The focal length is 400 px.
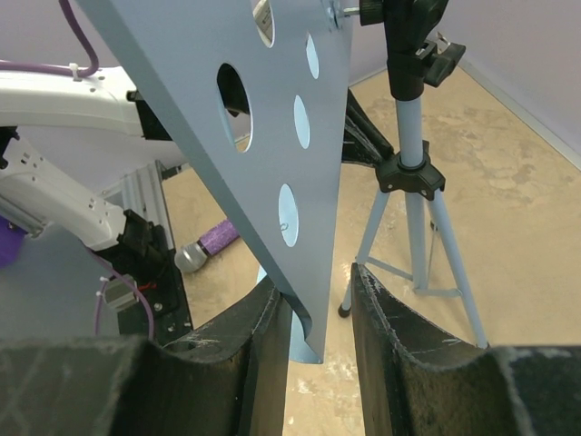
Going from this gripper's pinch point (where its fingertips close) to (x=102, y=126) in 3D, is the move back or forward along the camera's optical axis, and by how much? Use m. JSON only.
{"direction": "forward", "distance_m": 0.295}

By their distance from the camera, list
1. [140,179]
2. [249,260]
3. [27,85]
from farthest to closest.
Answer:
1. [140,179]
2. [249,260]
3. [27,85]

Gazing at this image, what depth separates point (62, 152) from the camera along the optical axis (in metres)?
0.860

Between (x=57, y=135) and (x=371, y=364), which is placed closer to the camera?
(x=371, y=364)

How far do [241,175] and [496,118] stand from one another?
784mm

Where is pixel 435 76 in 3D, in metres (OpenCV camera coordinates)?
(0.102, -0.100, 0.271)

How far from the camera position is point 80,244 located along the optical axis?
874 millimetres

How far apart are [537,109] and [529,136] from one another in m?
0.062

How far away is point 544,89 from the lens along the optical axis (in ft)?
2.203

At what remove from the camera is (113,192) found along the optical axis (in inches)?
37.09

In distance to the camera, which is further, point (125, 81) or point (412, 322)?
point (125, 81)

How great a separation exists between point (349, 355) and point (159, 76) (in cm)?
57.5

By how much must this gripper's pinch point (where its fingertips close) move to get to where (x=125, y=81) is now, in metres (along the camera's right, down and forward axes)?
(-0.182, -0.170, 0.279)

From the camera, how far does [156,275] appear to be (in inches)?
29.01

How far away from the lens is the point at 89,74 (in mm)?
431

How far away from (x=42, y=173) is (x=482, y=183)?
669 mm

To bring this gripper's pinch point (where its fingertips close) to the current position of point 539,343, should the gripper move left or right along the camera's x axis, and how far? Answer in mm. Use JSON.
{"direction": "right", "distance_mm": 330}

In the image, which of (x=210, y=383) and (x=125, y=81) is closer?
(x=210, y=383)

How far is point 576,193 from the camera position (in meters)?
0.601

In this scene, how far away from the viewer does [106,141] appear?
2.881ft

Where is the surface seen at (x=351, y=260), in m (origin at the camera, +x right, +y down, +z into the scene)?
(0.105, 0.072, 0.665)

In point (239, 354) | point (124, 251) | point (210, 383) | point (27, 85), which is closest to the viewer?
point (210, 383)

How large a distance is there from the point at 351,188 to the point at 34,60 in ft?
1.952

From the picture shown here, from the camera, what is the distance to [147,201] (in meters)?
0.887

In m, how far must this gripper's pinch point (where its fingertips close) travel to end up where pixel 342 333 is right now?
0.485

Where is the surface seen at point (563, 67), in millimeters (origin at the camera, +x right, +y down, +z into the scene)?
(451, -249, 612)

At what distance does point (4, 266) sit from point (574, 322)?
109.0cm
